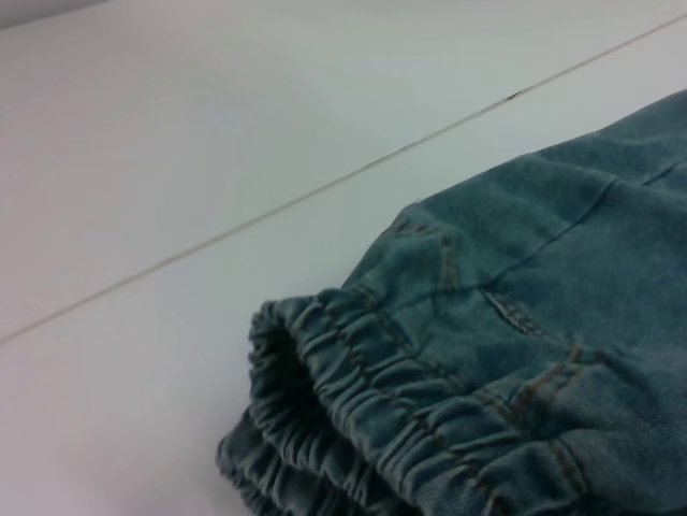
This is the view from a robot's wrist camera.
Question: Checking: how far is the surface at <626, 438> from my camera right now?
a) 223 mm
b) 63 mm
c) 119 mm
Answer: a

Question: So which is further, the surface at <181, 267> or the surface at <166, 450>?
a) the surface at <181, 267>
b) the surface at <166, 450>
Answer: a

Question: Tell me if the gathered waist located at <365, 407> is nearer to the camera than 98 mm.
a) Yes
b) No
Answer: b

Question: what is distance of the surface at <148, 416> to the camera
a) 265 mm
b) 87 mm
c) 462 mm
d) 152 mm
Answer: a

Question: Determine whether the surface at <117, 224> is positioned farther from the camera than the surface at <233, 318>.
a) Yes
b) No
Answer: a

